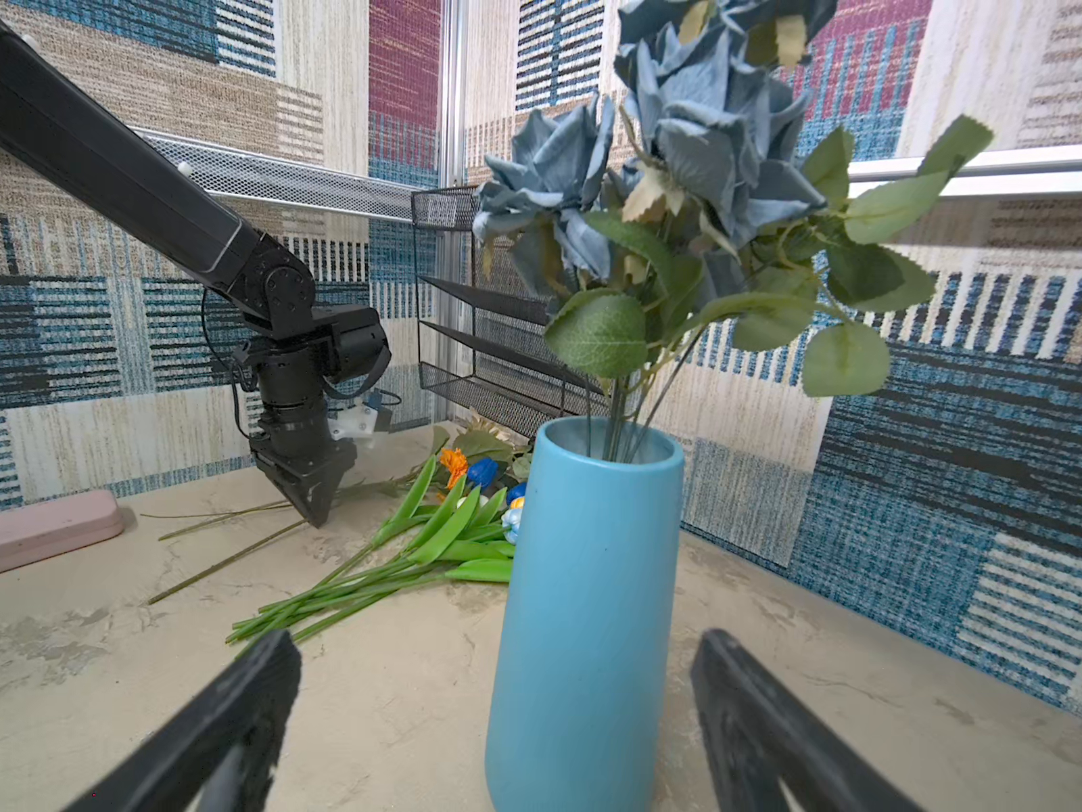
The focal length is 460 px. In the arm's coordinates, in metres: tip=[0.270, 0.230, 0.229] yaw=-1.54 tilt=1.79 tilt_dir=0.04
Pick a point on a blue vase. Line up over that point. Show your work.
Blue vase: pixel (591, 593)
Where the gripper would land: below the image
Offset right in the image ≈ 0.048 m
Offset up in the image ≈ 0.100 m
Image right, in the arm's axes = (cos(yaw), sin(yaw)) = (cos(-1.54), sin(-1.54)) = (0.031, -1.000)
Image up, in the arm's axes = (-sin(yaw), cos(yaw)) = (1.000, 0.031)
Move = offset right × image right + offset up × image up = 0.048 × (0.031, -1.000) + 0.100 × (1.000, 0.031) = (0.101, -0.045) m
New position = tip + move = (0.270, 0.230) + (0.101, -0.045) = (0.371, 0.185) m
Length of the move = √(0.101² + (-0.045)²) = 0.111 m
Lined up already (within 0.02 m)? 0.111 ≥ 0.02, so no
